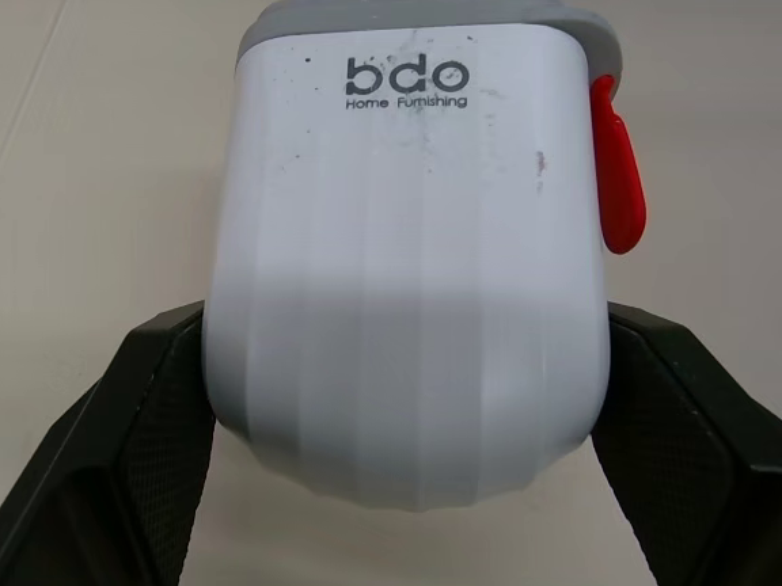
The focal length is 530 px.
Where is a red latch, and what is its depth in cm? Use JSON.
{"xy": [621, 190], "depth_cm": 9.1}
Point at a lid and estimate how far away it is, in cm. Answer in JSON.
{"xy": [500, 3], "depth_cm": 8.6}
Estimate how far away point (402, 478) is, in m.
0.07
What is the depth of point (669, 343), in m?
0.07
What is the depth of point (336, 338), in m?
0.07
